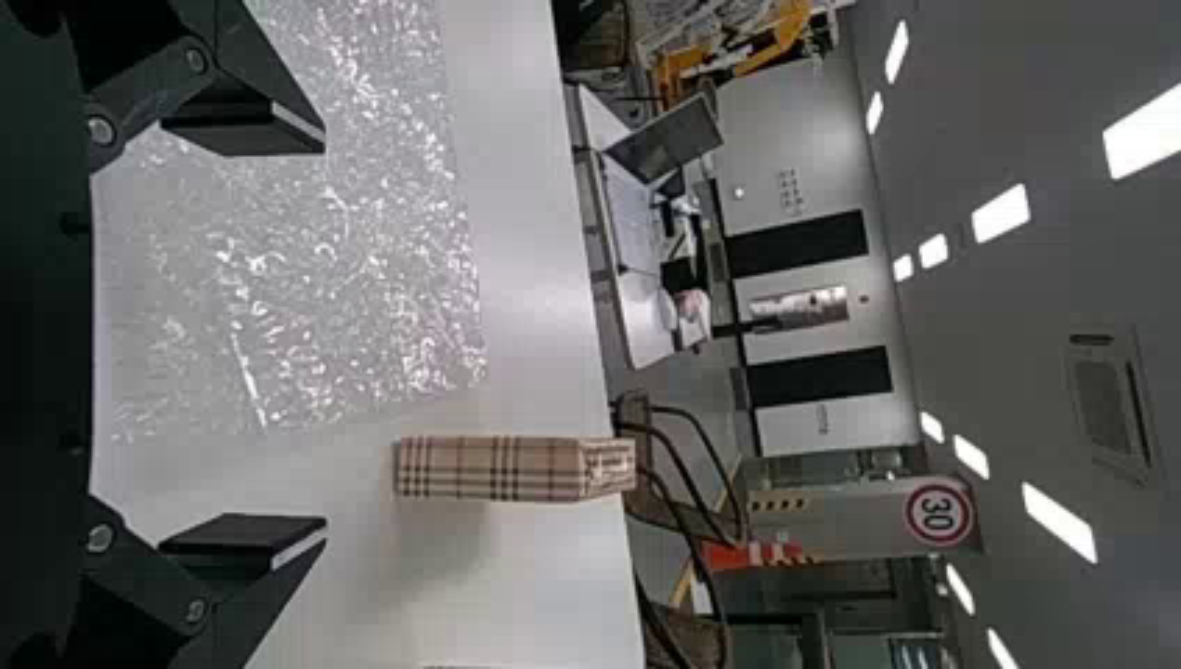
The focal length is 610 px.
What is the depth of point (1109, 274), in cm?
331.4
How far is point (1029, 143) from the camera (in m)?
4.04
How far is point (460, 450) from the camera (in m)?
0.31
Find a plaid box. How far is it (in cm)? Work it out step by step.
Pixel: (508, 469)
Endpoints: (514, 499), (516, 435)
Size in pixels = √((516 - 514)² + (499 - 435)²) = 64 px
Actual size ≈ 3.1 cm
Depth = focal length × actual size / size in pixels = 610 × 3.1 / 64 = 29.5 cm
